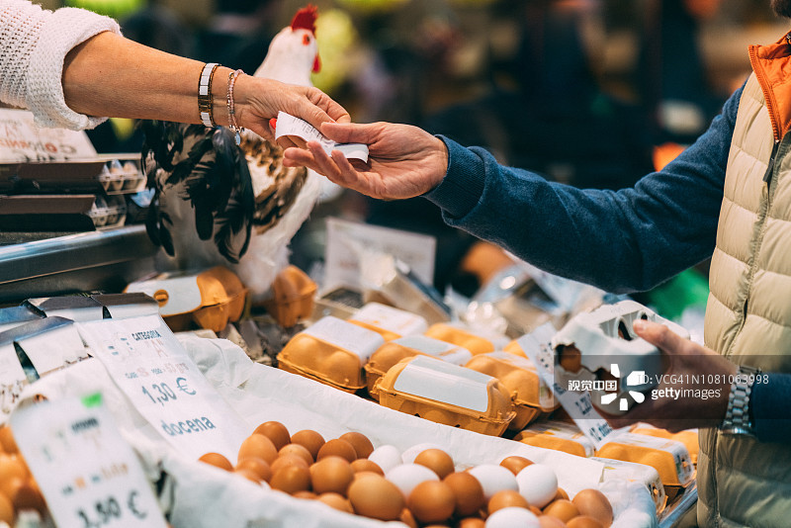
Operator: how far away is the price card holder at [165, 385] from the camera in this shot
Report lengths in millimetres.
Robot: ~1043 millimetres
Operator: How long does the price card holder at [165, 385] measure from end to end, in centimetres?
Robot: ~19.4 centimetres
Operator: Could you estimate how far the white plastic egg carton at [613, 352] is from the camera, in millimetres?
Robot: ~1004 millimetres
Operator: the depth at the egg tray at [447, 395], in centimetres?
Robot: ~115.1 centimetres
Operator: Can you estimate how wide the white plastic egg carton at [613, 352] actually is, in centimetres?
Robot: ~10.3 centimetres
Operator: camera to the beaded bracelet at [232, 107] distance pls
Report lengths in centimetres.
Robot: ~119.2 centimetres
